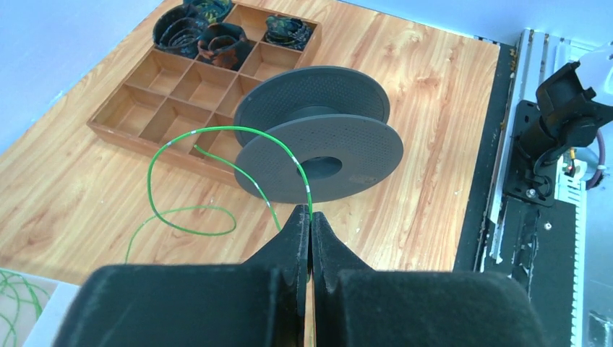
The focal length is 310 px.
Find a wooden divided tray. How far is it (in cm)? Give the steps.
Pixel: (179, 94)
Opposite edges: (89, 126), (320, 26)
Apparent span = √((320 − 89)² + (126 − 26)²) = 252 px
Actual span ≈ 41.6 cm
Distance from the camera = focal length × actual span / apparent span = 310 × 41.6 / 252 = 51.2 cm
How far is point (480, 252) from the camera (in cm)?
43.7
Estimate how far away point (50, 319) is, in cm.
34.9
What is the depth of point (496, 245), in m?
0.437
